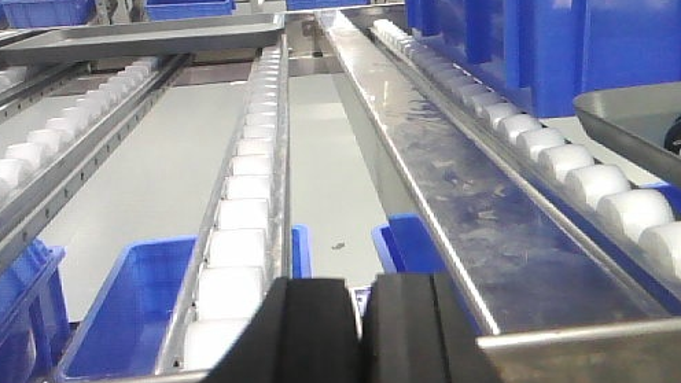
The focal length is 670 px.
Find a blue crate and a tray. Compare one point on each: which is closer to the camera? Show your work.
Blue crate: pixel (117, 323), depth ~ 111.0 cm
Tray: pixel (239, 32), depth ~ 86.5 cm
Compare the depths: 86.5 < 111.0
Answer: tray
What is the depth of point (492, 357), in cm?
14.2
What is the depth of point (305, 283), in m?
0.109
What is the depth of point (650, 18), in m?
0.395
